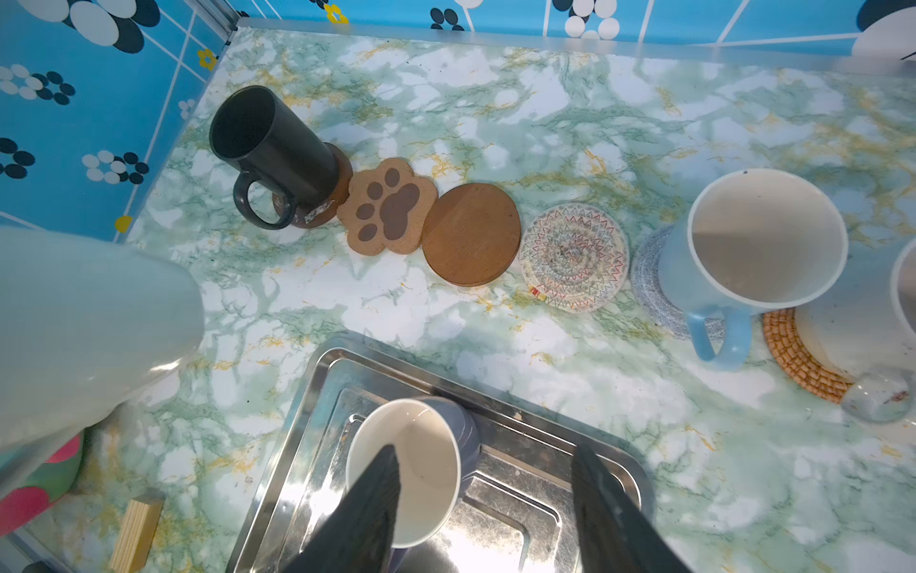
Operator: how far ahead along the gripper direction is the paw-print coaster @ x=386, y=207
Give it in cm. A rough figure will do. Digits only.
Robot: 31
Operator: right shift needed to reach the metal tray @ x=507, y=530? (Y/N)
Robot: Y
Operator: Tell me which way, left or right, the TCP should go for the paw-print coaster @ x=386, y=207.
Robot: left
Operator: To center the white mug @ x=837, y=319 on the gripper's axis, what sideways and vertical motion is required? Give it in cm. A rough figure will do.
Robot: right 24 / down 3
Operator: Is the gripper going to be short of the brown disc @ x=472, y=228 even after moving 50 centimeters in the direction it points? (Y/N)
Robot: N
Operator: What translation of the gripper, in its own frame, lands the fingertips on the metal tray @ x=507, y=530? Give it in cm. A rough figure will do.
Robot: right 3 / down 22 / forward 9
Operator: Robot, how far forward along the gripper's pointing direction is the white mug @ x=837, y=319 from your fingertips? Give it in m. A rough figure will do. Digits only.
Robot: 0.12
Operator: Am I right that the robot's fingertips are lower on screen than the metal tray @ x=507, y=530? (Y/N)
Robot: N
